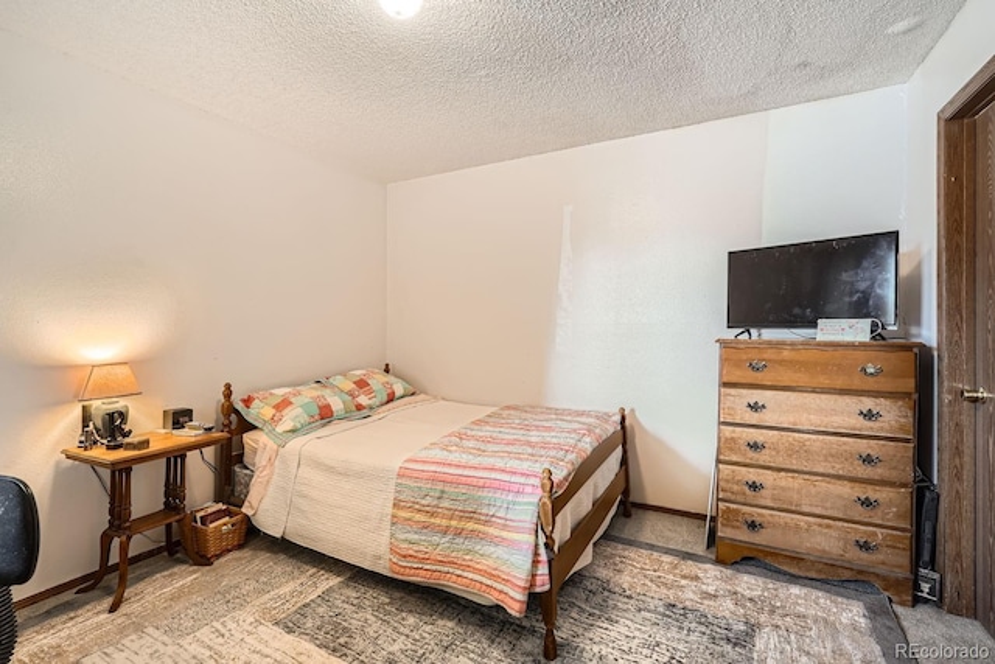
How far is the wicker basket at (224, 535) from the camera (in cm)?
245.3
